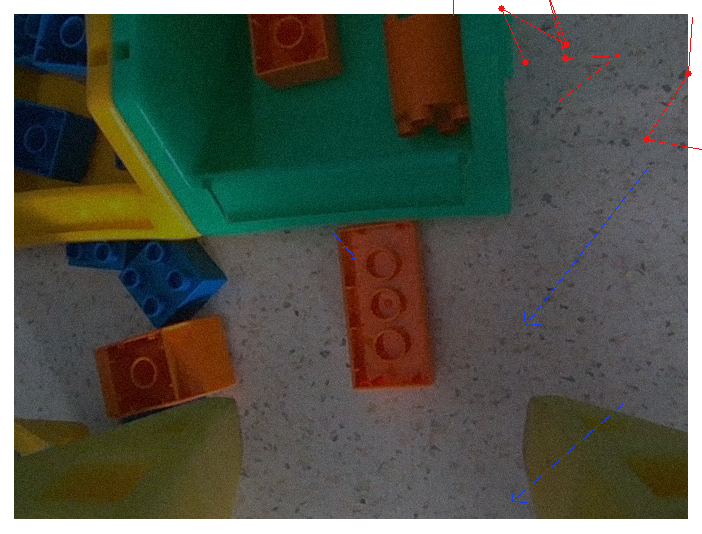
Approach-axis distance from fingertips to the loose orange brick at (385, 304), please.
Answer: 11.4 cm
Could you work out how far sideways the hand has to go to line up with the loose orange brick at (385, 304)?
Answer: Right 0.3 cm
